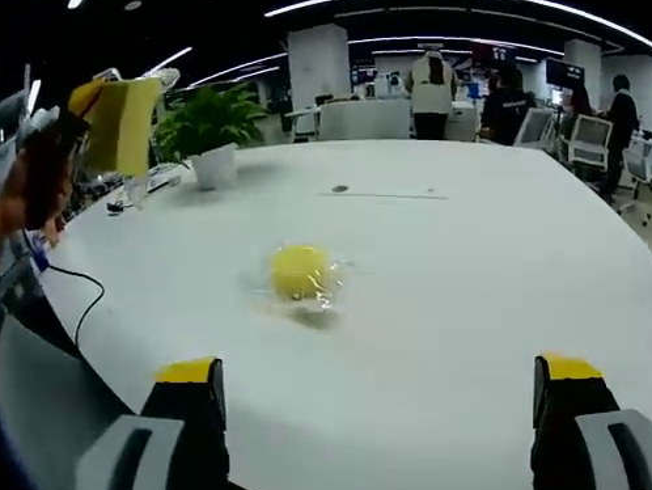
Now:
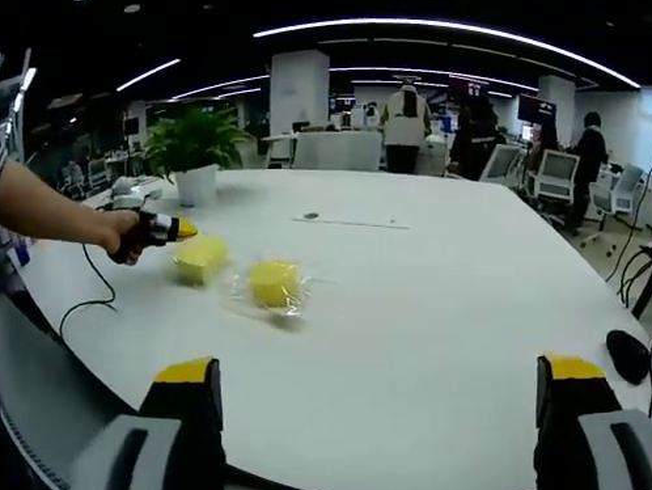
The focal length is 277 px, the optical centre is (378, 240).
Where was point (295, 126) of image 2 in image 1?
[318, 100]
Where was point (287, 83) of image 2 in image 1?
[306, 59]
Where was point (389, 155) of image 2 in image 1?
[417, 123]
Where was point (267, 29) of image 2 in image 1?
[279, 7]
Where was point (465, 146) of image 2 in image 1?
[496, 110]
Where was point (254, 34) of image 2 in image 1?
[266, 14]
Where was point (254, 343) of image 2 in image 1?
[279, 345]
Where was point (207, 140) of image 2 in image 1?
[221, 119]
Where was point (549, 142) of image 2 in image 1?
[581, 106]
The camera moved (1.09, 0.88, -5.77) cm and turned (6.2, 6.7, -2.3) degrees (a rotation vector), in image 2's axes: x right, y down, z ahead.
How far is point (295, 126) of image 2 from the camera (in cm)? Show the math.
Same point in image 1: (318, 100)
Lens distortion: too large to triangulate
Depth by eye ≈ 433.2 cm
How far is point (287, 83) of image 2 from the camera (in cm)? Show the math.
Same point in image 1: (306, 59)
Lens distortion: too large to triangulate
Depth by eye ≈ 437.2 cm
